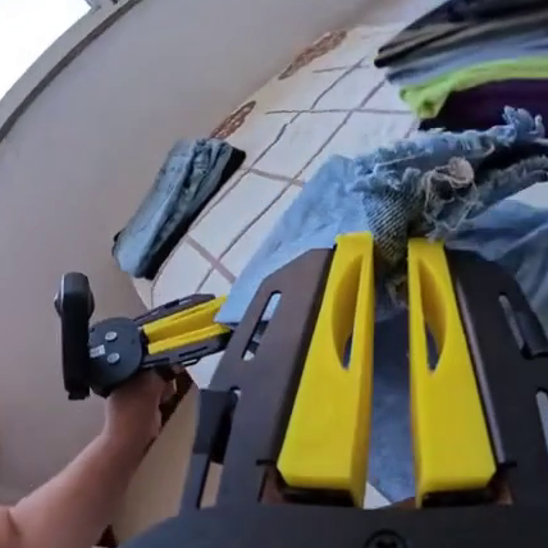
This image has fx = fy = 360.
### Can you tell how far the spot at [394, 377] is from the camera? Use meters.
Estimated at 0.297 meters.

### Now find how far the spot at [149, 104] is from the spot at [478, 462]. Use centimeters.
Somewhere around 128.2 centimeters.

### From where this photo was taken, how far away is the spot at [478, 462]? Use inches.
The depth is 2.1 inches.

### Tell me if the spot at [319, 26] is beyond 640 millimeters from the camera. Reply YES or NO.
YES

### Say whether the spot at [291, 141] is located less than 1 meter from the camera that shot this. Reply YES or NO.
YES

